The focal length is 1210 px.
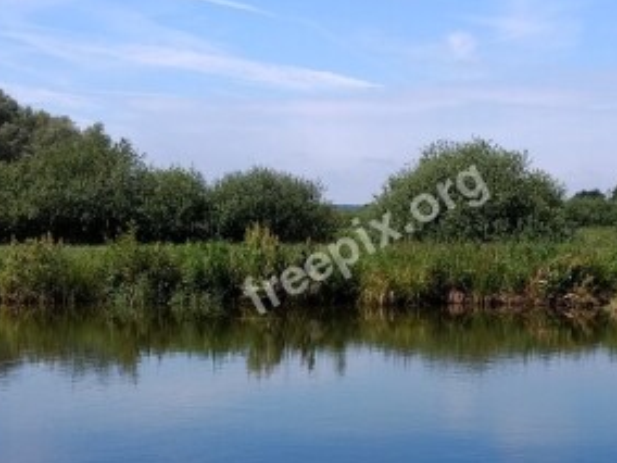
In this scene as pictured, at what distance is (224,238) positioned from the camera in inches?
1169

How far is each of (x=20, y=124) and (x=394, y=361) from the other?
28939mm

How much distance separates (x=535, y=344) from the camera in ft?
56.8

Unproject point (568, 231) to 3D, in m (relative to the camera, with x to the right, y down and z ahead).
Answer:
(6.08, -0.01, 28.12)

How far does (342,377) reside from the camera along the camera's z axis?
13.8 meters

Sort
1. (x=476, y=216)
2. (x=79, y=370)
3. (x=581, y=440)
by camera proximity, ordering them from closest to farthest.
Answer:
(x=581, y=440), (x=79, y=370), (x=476, y=216)

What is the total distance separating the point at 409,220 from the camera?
93.5ft

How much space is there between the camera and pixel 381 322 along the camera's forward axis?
67.6 feet

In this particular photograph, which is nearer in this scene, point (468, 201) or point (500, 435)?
point (500, 435)

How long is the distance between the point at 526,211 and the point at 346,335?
10.8 metres

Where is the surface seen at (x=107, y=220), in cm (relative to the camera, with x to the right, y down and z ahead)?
(-474, -23, 2952)

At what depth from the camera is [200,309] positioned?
889 inches

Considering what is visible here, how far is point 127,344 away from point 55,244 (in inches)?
351

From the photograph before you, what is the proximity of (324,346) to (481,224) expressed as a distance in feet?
38.4

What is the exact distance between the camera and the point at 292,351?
16.5m

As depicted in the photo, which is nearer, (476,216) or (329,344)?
(329,344)

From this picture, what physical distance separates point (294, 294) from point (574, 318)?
527 centimetres

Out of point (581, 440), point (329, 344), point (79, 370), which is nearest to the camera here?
point (581, 440)

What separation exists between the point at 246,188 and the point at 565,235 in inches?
309

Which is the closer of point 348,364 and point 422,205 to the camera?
point 348,364

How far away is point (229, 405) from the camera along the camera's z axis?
38.7 feet

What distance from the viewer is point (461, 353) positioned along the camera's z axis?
16.2 metres

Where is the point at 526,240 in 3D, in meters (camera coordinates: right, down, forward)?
(4.83, 0.19, 26.62)
